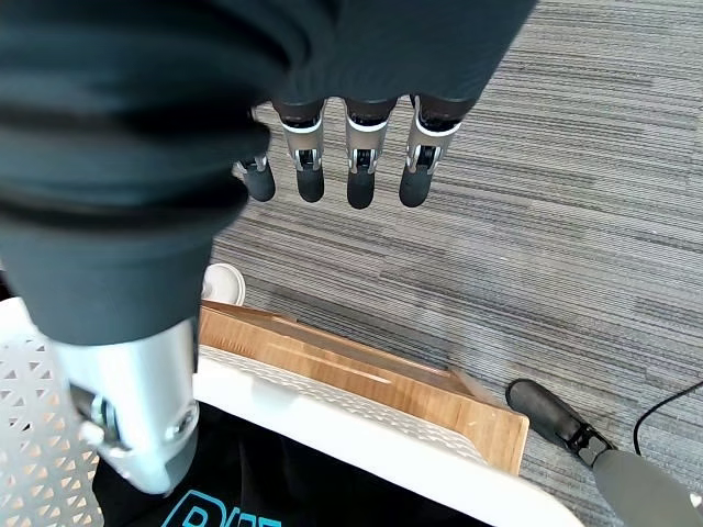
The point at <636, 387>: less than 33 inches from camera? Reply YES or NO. YES
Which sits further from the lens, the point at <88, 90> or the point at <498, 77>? the point at <498, 77>
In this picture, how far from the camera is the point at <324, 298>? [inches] about 26.3 inches
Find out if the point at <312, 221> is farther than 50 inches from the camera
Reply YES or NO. NO
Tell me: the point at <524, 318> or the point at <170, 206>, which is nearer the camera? the point at <170, 206>
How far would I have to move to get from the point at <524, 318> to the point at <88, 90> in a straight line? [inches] about 25.0 inches
